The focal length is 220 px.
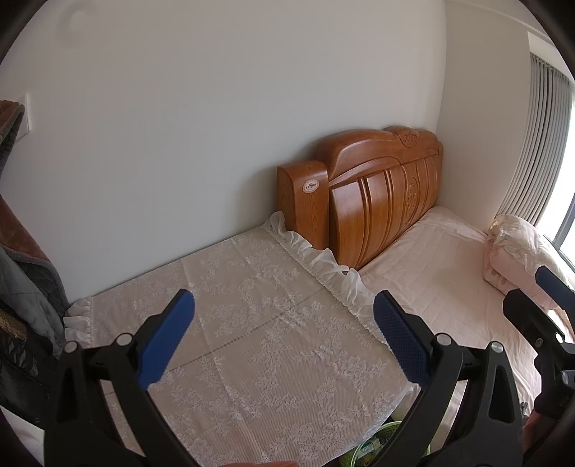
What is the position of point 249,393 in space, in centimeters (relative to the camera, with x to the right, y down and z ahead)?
(-5.9, 27.6, 30.9)

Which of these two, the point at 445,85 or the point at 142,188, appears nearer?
the point at 142,188

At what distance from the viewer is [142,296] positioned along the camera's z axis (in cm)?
45.5

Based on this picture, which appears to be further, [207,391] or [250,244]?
[250,244]

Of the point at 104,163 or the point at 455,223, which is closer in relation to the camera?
the point at 104,163

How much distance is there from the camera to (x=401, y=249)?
3.500 ft

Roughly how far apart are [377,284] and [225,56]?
38.29 inches

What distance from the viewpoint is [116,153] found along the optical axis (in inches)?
13.94

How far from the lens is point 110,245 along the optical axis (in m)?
0.43

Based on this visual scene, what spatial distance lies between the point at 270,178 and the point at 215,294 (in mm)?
362

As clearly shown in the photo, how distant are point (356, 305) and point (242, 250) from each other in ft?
1.09

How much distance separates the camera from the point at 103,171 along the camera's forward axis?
350mm

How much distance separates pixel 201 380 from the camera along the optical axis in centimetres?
31.8

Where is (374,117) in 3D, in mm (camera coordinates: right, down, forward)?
(384, -491, 784)

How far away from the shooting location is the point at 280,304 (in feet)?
1.53

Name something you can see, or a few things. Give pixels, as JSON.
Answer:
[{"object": "green basket", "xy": [386, 431]}, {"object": "lace-covered bench", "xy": [273, 345]}]

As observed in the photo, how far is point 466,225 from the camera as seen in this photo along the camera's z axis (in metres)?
1.26

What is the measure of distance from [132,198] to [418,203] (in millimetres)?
1336
